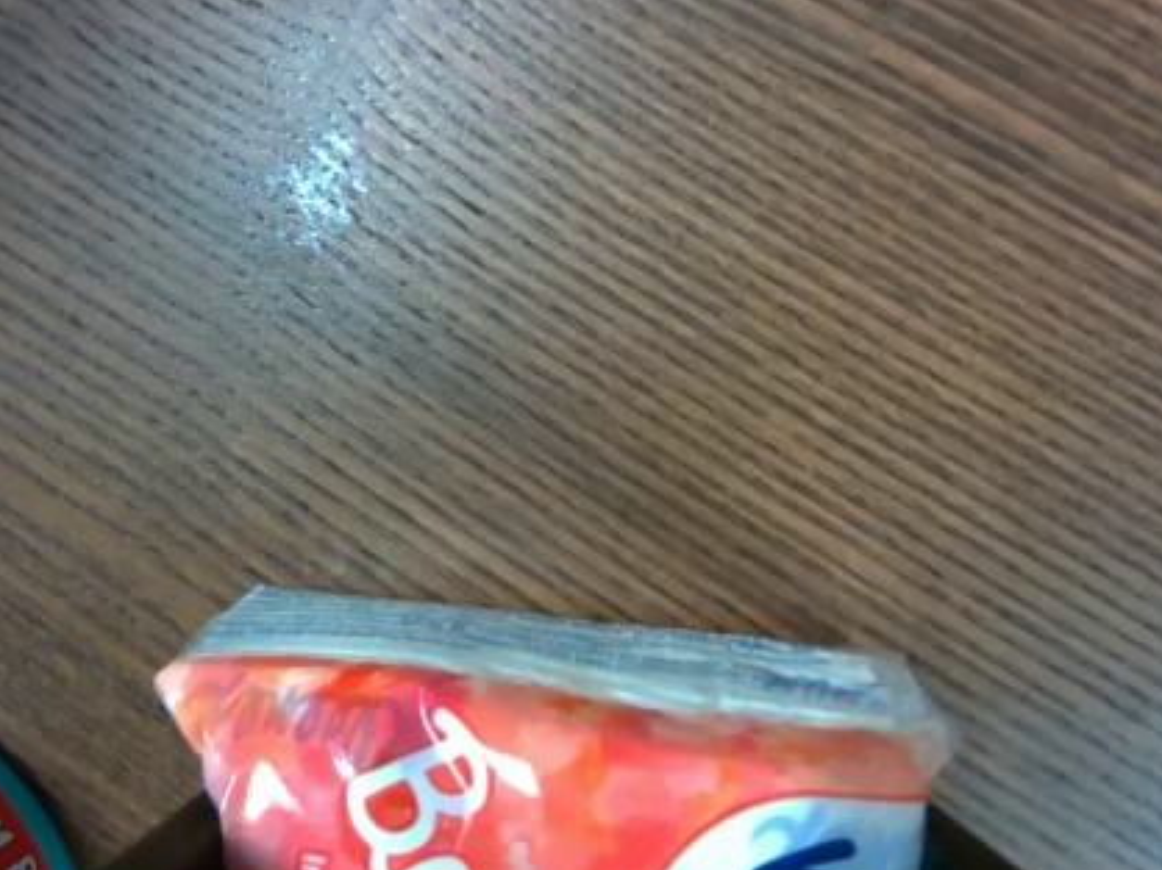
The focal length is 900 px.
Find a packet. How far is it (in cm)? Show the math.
Position in the image: (529, 793)
Opposite edges: (207, 782), (929, 782)
Size in pixels = 929 - 207 = 722 px
Real size ≈ 6.0 cm
Distance from the camera = focal length × real size / size in pixels = 900 × 6.0 / 722 = 7.5 cm
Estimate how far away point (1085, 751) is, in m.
0.10
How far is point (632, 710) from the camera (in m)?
0.07
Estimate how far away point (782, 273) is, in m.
0.10
